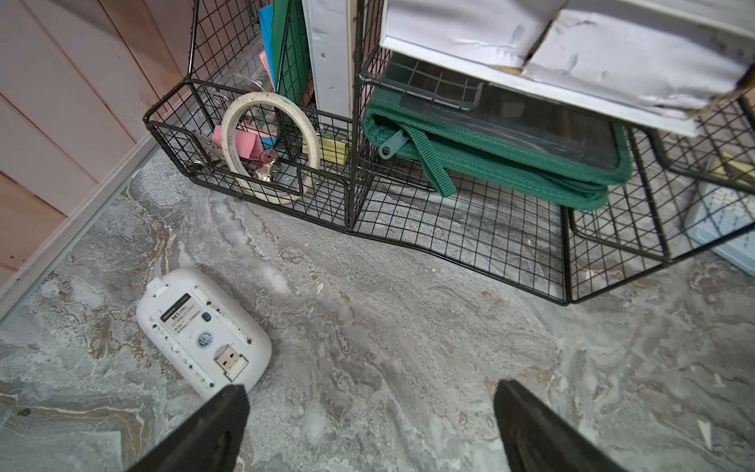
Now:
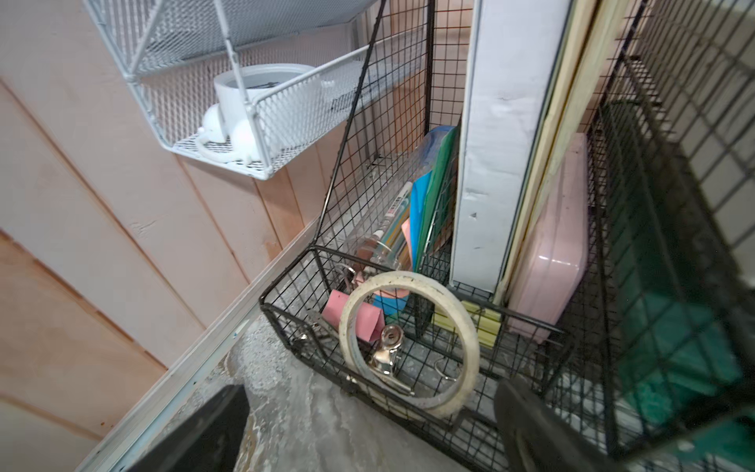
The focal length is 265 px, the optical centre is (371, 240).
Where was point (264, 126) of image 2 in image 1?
out of view
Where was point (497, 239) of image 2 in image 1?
[341, 77]
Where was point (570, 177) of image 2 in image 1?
hidden
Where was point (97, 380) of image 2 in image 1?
out of view
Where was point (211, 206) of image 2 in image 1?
[62, 44]
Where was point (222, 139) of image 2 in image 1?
out of view
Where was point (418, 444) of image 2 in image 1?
[290, 219]
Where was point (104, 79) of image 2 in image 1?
out of view
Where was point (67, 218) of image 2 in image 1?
out of view
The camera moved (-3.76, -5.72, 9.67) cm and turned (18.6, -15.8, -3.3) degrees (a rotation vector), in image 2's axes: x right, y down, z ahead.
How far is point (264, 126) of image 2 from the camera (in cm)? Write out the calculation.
In image 1: out of view, so can't triangulate
Depth by eye: about 16.3 cm
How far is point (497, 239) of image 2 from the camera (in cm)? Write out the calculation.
In image 1: (341, 77)
Lens distortion: small, but non-square pixels can throw off triangulation
Depth by eye: about 19.2 cm
